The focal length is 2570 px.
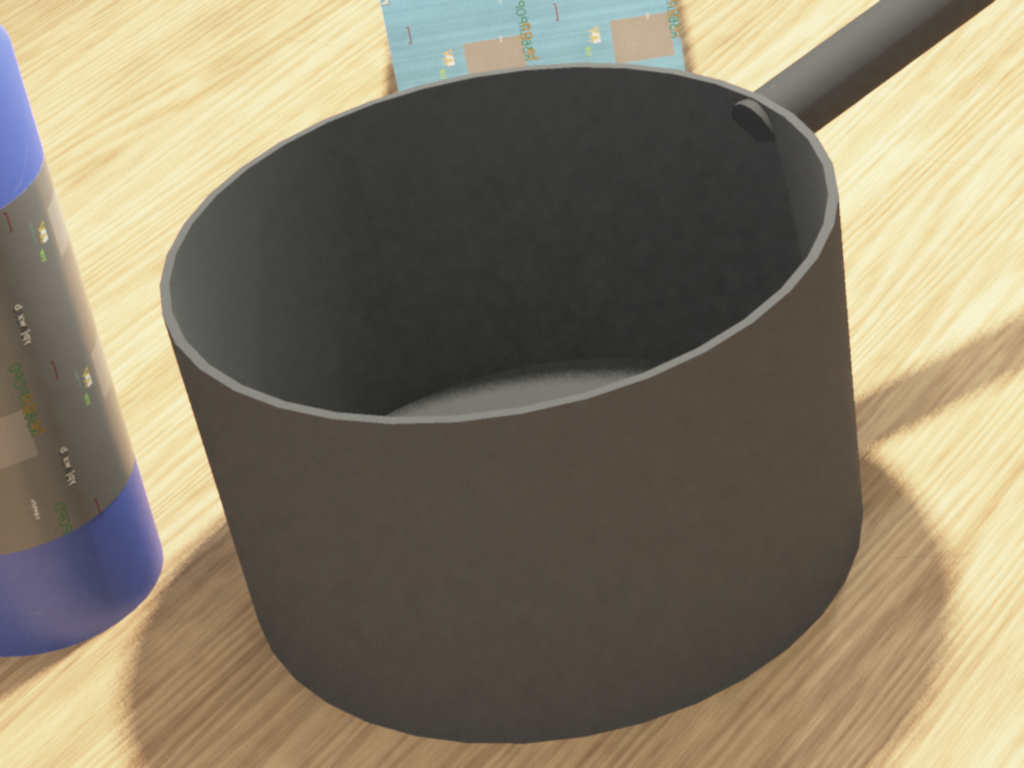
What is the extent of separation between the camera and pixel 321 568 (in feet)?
2.362

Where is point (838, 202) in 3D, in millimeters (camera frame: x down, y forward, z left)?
(-52, 731, -93)

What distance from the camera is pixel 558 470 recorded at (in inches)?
26.70

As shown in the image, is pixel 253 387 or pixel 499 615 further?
pixel 253 387

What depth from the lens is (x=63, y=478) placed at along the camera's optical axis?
0.778 meters

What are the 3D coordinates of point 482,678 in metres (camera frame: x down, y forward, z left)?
(0.083, 0.721, 0.008)

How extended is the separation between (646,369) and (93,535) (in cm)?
20.0

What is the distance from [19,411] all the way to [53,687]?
3.56 inches

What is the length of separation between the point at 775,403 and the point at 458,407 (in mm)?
193

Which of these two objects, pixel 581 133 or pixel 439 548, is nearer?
pixel 439 548

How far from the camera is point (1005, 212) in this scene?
3.049ft

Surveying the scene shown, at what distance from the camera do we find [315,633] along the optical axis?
0.743 metres

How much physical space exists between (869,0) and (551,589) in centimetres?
46.7

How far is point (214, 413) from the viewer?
718 millimetres

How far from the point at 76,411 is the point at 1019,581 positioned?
286mm

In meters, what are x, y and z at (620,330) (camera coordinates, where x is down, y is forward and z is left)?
(-0.018, 0.877, -0.037)

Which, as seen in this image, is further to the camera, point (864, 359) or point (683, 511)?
point (864, 359)

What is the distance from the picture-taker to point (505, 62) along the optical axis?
1036 millimetres

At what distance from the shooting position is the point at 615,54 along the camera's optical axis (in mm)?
1035

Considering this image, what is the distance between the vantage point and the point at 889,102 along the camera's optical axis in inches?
39.81

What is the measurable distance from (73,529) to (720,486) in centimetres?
21.1
